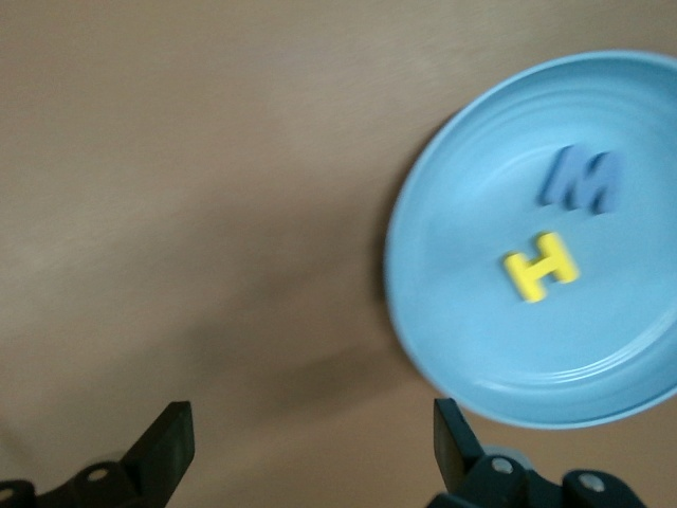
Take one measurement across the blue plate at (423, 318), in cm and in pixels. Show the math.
True span: about 19.0 cm
Edge pixels: (530, 69), (530, 427)
Span in the image = 427 - 69 = 358 px
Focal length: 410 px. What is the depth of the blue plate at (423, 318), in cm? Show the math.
Distance = focal length * true span / span in the image = 410 * 19.0 / 358 = 21.8 cm
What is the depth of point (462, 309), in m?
0.237
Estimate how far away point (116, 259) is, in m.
0.235
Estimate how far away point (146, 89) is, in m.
0.213
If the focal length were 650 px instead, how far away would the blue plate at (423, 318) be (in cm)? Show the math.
Distance = focal length * true span / span in the image = 650 * 19.0 / 358 = 34.5 cm
